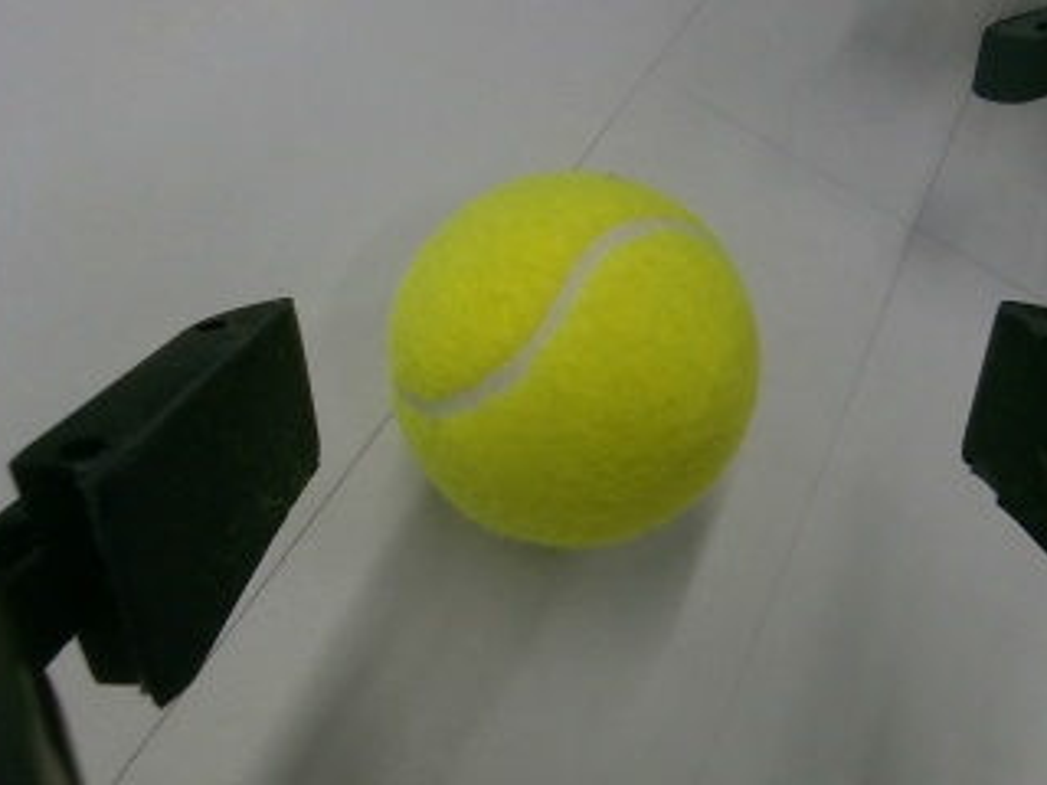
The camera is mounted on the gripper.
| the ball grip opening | 60 mm |
